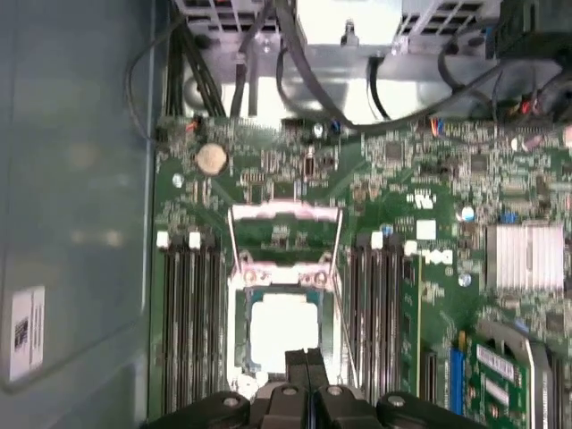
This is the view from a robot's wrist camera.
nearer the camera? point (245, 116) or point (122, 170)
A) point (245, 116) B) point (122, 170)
B)
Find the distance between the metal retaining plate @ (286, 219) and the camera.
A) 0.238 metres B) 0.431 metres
A)
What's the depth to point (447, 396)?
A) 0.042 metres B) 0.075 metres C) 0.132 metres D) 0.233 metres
D)
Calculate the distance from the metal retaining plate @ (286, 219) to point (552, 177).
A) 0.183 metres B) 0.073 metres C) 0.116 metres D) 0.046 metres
A)
